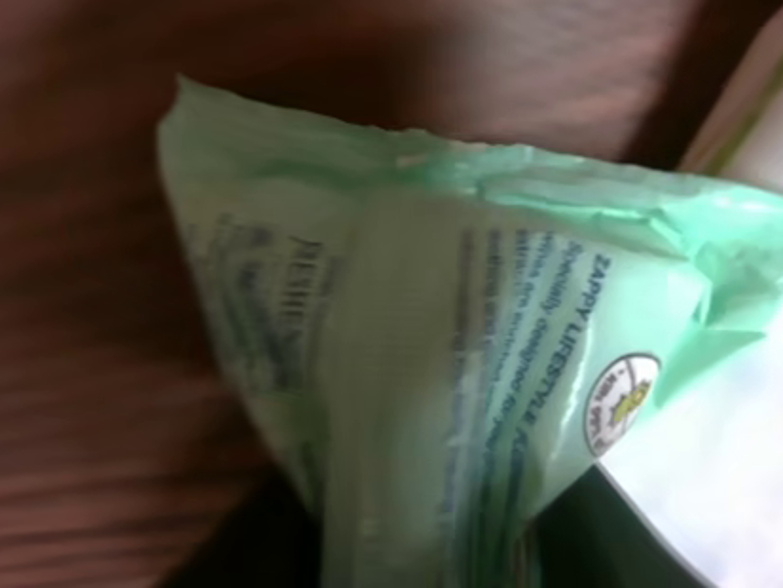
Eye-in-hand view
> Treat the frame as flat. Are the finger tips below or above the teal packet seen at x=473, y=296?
Below
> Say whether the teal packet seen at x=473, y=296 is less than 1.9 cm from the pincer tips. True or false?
False
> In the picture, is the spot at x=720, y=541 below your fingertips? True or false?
True
